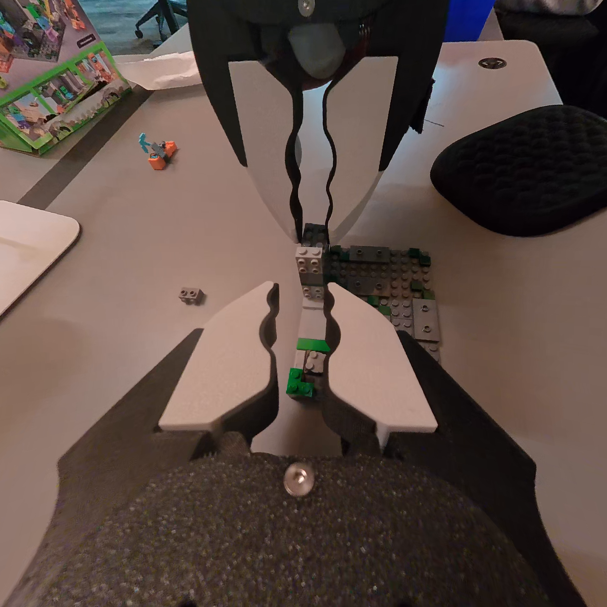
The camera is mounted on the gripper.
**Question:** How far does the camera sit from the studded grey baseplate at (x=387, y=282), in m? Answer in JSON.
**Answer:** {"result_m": 0.200}

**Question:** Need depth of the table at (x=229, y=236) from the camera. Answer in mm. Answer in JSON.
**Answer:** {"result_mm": 246}

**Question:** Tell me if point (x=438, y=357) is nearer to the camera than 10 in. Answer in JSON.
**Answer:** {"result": true}

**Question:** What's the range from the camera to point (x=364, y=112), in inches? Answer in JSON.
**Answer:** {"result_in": 4.2}

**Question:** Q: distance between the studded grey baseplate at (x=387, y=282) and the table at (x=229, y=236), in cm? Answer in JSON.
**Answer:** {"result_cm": 15.3}

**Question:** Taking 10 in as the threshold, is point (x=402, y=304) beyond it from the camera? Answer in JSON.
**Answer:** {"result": false}

